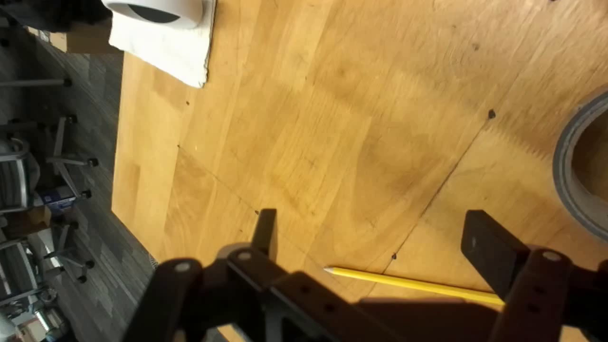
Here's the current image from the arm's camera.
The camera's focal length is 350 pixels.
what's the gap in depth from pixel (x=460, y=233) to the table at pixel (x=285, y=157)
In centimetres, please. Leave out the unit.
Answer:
8.8
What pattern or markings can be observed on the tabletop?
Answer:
The tabletop shows wood grain in joined strips, along with thin dark lines and small dark spots.
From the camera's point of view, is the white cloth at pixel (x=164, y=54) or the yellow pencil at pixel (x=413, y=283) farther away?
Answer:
white cloth
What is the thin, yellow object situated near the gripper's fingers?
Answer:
The thin, yellow object is a pencil.
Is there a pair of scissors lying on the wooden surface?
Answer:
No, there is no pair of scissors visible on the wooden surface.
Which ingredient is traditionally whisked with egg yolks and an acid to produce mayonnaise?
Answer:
Oil
